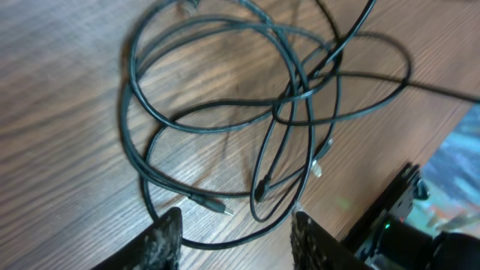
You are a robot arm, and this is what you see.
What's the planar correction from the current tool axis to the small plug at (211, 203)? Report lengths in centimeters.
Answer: 2.7 cm to the left, 8.6 cm down
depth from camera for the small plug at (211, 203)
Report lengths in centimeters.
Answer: approx. 22.9 cm
